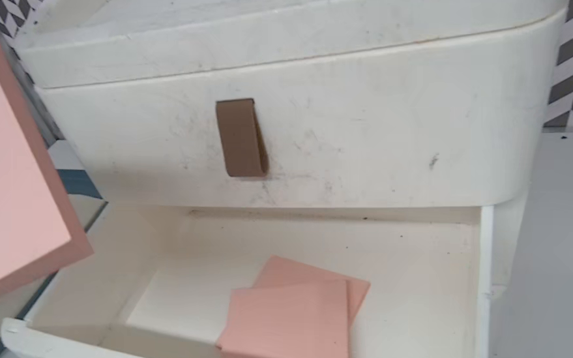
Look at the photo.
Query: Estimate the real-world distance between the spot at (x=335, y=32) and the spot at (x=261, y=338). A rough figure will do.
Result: 17 cm
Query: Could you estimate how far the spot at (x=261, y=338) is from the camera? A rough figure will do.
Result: 26 cm
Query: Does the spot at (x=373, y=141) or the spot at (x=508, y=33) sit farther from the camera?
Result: the spot at (x=373, y=141)
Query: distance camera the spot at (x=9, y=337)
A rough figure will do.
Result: 21 cm
